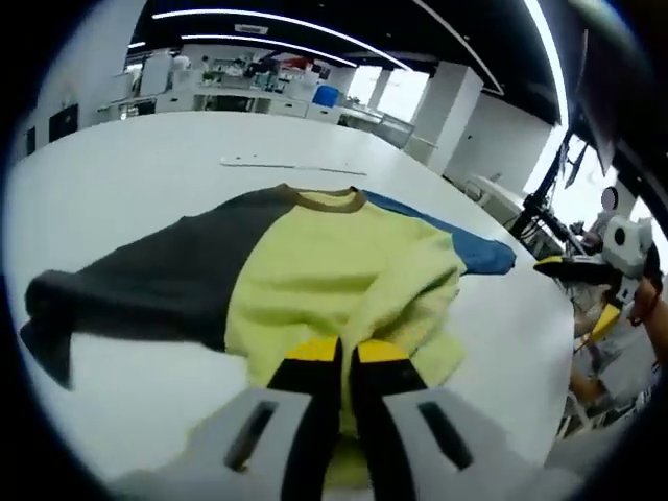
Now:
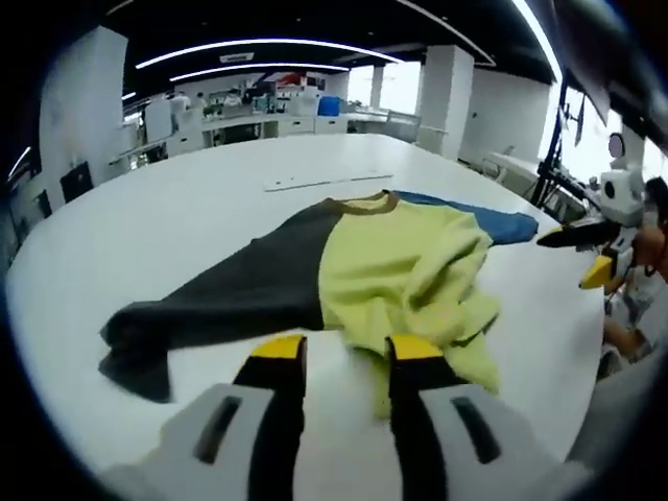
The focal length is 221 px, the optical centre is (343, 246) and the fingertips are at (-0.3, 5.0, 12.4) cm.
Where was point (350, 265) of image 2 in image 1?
[283, 272]
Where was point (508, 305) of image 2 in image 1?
[475, 346]
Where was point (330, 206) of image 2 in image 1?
[284, 193]
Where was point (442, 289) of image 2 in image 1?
[401, 330]
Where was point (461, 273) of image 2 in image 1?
[429, 312]
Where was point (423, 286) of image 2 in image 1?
[379, 321]
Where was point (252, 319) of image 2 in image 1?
[152, 319]
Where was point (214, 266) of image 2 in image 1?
[134, 242]
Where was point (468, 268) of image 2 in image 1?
[437, 305]
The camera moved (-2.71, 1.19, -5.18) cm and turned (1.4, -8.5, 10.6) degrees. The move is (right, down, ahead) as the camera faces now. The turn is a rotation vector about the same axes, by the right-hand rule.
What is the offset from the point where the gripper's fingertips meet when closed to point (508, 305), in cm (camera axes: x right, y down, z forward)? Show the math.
Match in image 1: (475, 346)
Lens distortion: too large to triangulate
Depth ≈ 20.1 cm
Right of the camera ≈ 19.6 cm
Down from the camera ≈ 7.1 cm
Offset = (right, down, depth) - fingertips = (19.6, 7.1, 20.1) - (-0.3, 5.0, 12.4) = (19.9, 2.1, 7.7) cm
Between the fingers? no
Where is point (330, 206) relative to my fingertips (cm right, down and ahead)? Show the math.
Match in image 1: (284, 193)
Lens distortion: too large to triangulate
Depth ≈ 33.4 cm
Right of the camera = (x - centre x) × depth / focal length = (330 - 343) × 33.4 / 221 = -2.0 cm
Down from the camera = (y - centre y) × depth / focal length = (206 - 246) × 33.4 / 221 = -6.0 cm
Offset = (right, down, depth) - fingertips = (-2.0, -6.0, 33.4) - (-0.3, 5.0, 12.4) = (-1.7, -11.0, 21.0) cm
Between the fingers? no
